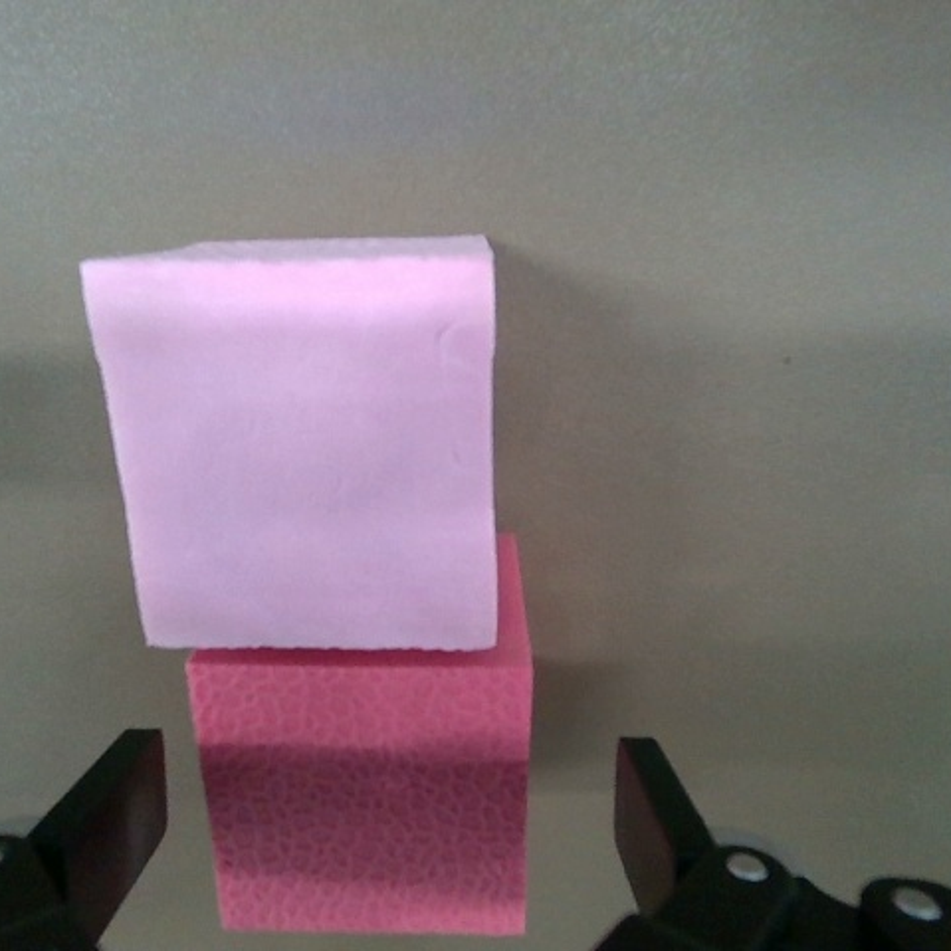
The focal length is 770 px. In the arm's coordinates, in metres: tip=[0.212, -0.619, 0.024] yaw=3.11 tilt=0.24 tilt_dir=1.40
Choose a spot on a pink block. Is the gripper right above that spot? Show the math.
Pink block: pixel (365, 773)
Where the gripper would land: (391, 774)
Offset right in the picture: about -0.002 m
Offset up in the picture: about 0.021 m
Picture right, in the arm's axes = (cos(yaw), sin(yaw)) = (cos(3.11), sin(3.11)) = (-1.000, 0.032)
Picture up, in the arm's axes = (-sin(yaw), cos(yaw)) = (-0.032, -1.000)
Move = offset right * picture right + offset up * picture up = -0.002 * (-1.000, 0.032) + 0.021 * (-0.032, -1.000) = (0.001, -0.021) m
New position = tip + move = (0.212, -0.619) + (0.001, -0.021) = (0.213, -0.640) m
Length of the move = sqrt(0.001^2 + (-0.021)^2) = 0.021 m
Lined up (within 0.02 m)? 0.021 >= 0.02, so no
